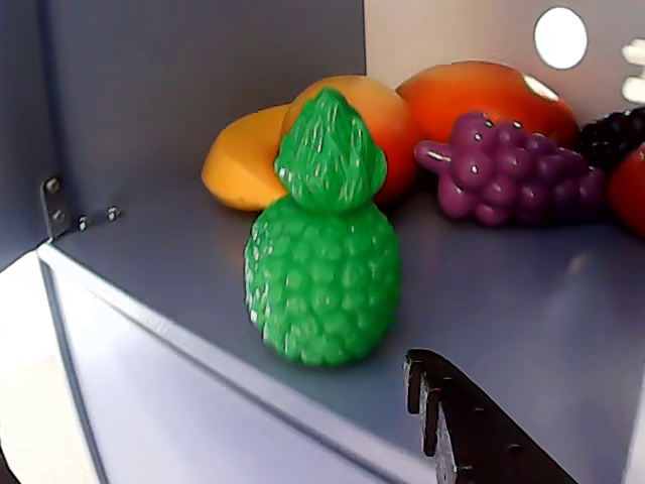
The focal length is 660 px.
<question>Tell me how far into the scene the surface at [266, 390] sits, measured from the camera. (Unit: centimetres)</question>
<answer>18.7 cm</answer>
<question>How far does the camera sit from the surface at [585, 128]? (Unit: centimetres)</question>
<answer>31.0 cm</answer>
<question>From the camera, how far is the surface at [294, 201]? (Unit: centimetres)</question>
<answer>16.4 cm</answer>
